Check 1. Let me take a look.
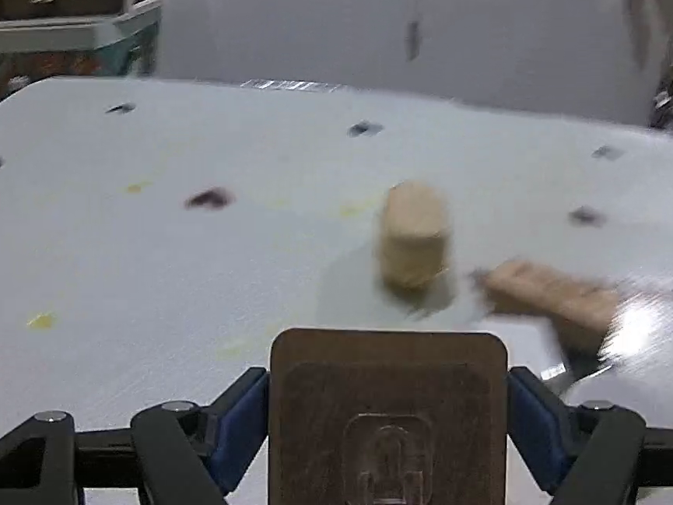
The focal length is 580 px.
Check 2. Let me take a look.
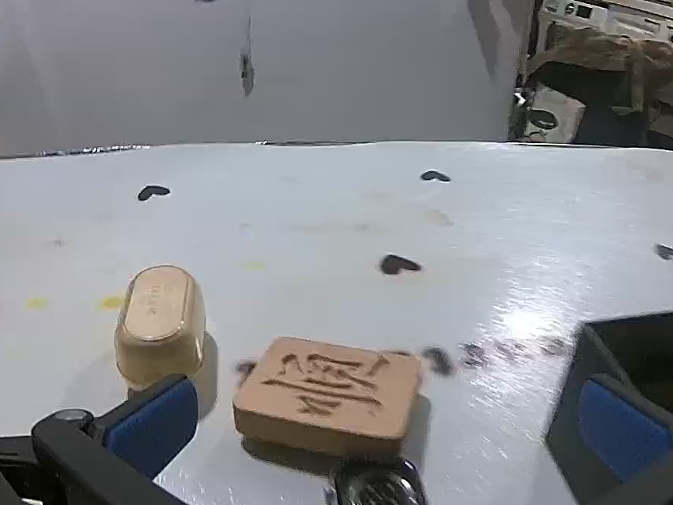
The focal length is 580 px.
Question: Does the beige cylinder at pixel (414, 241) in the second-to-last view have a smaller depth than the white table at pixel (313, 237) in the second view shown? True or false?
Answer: True

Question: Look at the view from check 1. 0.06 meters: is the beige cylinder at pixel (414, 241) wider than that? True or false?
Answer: False

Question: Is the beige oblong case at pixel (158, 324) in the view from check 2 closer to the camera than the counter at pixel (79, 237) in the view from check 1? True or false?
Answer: True

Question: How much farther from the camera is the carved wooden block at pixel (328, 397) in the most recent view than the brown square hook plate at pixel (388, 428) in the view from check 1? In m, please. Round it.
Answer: 0.13 meters

